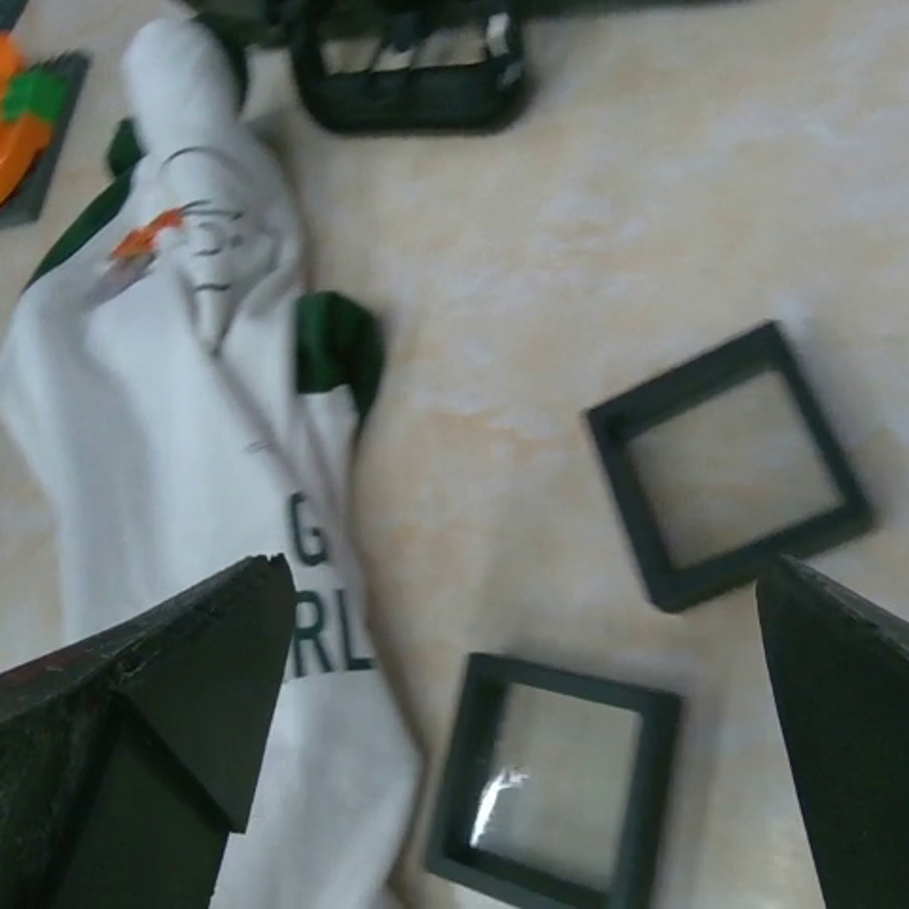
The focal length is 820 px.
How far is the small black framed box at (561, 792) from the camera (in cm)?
26.1
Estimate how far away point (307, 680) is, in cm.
26.8
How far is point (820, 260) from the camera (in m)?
0.272
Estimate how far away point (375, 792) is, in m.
0.270
